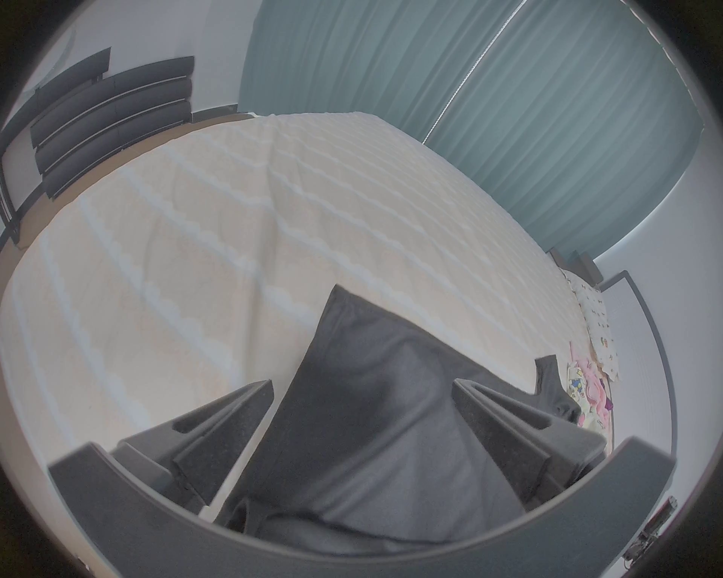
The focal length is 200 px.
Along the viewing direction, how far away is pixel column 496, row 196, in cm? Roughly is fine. 113 centimetres.
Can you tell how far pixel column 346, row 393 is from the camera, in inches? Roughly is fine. 6 inches.
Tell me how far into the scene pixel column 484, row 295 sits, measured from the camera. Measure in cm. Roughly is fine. 31 centimetres.
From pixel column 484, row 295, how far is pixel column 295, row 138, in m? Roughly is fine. 0.49 metres.
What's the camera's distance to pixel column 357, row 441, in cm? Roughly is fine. 12 centimetres.
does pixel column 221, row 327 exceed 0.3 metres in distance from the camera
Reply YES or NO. NO.
